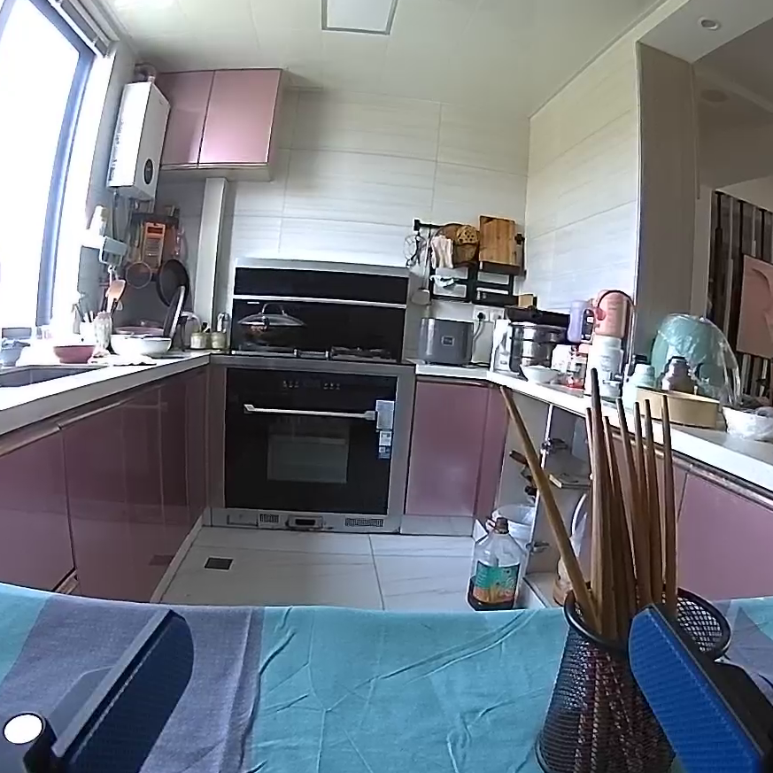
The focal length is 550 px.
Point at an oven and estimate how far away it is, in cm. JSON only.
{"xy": [317, 444], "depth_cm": 236.0}
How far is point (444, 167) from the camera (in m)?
2.654
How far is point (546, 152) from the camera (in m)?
2.429
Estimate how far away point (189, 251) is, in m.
2.526
